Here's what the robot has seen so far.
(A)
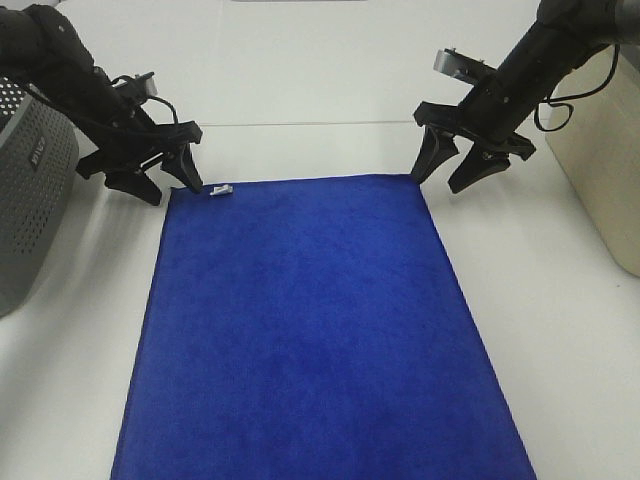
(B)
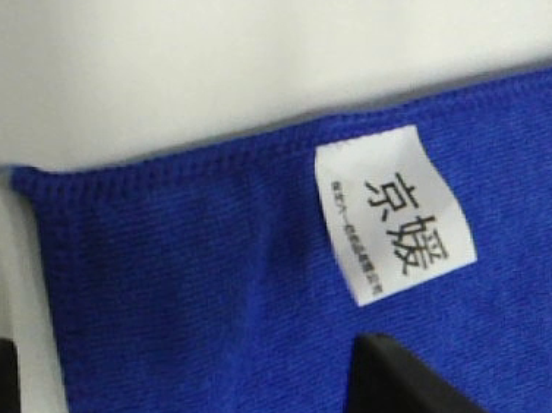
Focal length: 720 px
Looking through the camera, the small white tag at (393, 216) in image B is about fourteen centimetres away.
